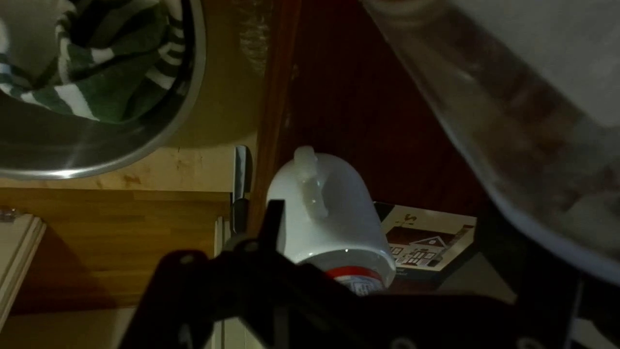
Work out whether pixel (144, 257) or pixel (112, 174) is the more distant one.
It would be pixel (144, 257).
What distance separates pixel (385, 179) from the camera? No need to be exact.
The depth is 12 inches.
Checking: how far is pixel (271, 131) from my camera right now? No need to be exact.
11 inches from the camera.
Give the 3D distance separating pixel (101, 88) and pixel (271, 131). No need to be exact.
Roughly 5 inches.
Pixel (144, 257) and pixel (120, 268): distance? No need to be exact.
That's roughly 7 inches.
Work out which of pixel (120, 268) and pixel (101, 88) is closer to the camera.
pixel (101, 88)
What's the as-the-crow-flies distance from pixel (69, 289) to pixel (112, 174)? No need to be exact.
I'd say 87 inches.
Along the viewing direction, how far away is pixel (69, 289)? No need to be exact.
85 inches.
